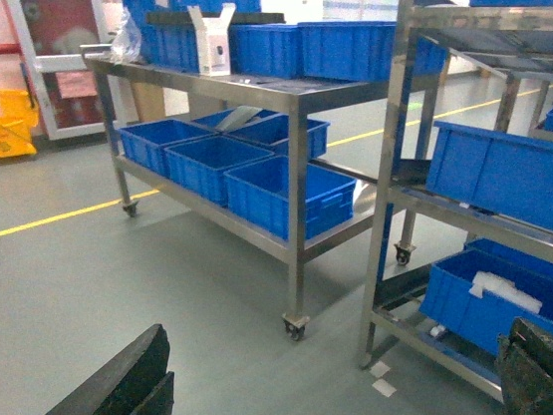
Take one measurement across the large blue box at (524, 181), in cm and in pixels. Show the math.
Actual size ≈ 16.9 cm
Edges: (516, 218), (534, 139)
Apparent size = sqrt((534 - 516)^2 + (218 - 139)^2) = 81 px
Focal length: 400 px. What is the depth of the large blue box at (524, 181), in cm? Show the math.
Distance = focal length * actual size / apparent size = 400 * 16.9 / 81 = 83.5 cm
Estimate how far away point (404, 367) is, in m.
1.404
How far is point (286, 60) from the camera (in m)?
1.426
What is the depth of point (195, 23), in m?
1.481
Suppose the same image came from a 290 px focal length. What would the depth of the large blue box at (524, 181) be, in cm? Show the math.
Distance = focal length * actual size / apparent size = 290 * 16.9 / 81 = 60.5 cm
